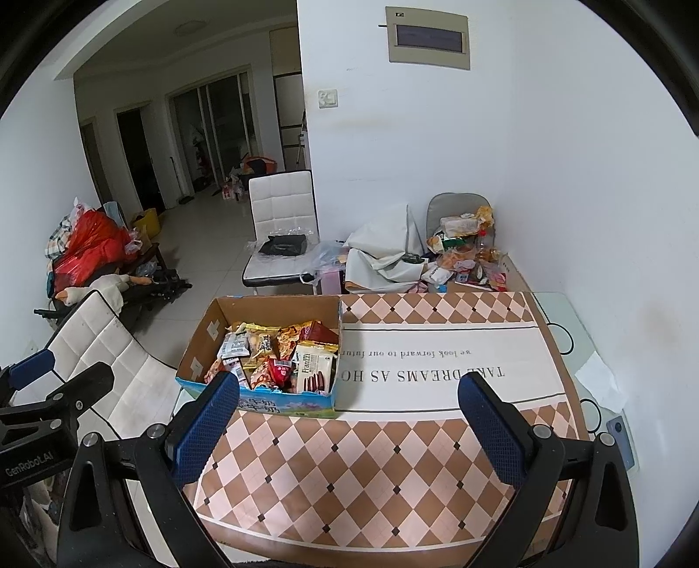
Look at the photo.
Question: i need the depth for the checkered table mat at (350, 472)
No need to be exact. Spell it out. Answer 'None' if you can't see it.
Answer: Forty-one centimetres.

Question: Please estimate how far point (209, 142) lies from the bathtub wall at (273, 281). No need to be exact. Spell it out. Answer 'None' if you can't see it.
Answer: None

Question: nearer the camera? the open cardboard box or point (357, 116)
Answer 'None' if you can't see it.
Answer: The open cardboard box.

